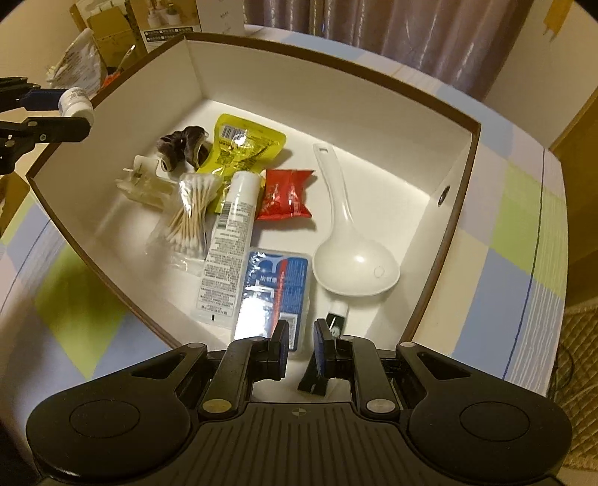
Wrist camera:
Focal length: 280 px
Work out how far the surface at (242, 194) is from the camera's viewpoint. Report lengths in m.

About 0.236 m

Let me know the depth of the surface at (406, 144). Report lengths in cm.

About 23.1 cm

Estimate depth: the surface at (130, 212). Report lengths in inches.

About 10.6 in

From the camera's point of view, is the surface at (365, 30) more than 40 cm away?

Yes

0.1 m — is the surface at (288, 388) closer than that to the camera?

No

